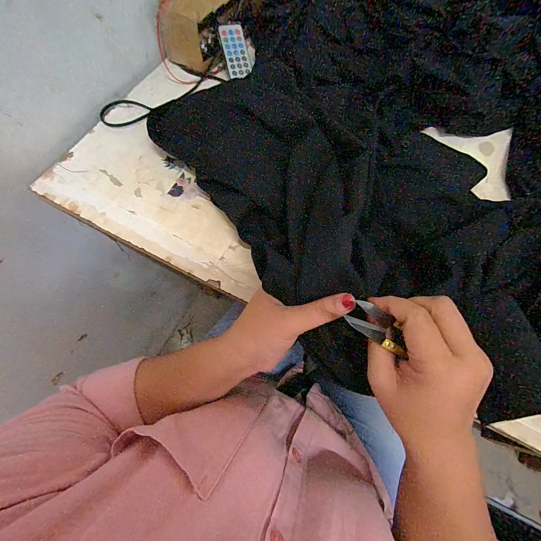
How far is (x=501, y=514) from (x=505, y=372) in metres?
0.692

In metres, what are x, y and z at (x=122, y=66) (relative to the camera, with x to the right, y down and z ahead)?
(-0.224, -0.308, 0.405)

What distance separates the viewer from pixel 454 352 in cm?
17.4

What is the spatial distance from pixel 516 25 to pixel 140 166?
0.559 metres

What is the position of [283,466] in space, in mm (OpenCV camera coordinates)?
(12, 176, 240)

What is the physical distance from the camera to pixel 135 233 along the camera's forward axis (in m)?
0.342

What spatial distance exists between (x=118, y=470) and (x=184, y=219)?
263 millimetres

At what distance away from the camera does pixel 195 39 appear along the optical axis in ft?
1.301

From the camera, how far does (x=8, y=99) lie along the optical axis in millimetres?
300

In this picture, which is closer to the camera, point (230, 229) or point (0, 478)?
point (0, 478)

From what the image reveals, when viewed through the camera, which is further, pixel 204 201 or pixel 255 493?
pixel 204 201

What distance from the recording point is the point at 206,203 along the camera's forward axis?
360 millimetres

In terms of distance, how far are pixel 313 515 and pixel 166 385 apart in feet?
0.533

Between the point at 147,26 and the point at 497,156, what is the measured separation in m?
0.564

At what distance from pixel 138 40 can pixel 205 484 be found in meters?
0.569

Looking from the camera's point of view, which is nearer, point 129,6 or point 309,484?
point 309,484

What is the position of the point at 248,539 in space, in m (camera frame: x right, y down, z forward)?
(-0.014, 0.176, 0.175)

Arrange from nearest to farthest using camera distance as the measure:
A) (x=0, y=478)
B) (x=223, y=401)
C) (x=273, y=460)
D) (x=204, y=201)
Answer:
(x=0, y=478), (x=273, y=460), (x=223, y=401), (x=204, y=201)

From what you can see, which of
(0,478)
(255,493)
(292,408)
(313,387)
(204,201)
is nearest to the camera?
(0,478)

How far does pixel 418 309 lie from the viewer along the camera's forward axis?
18.7 cm

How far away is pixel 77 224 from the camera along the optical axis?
461 millimetres

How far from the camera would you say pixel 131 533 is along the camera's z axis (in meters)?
0.147

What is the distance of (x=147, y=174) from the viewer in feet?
1.216
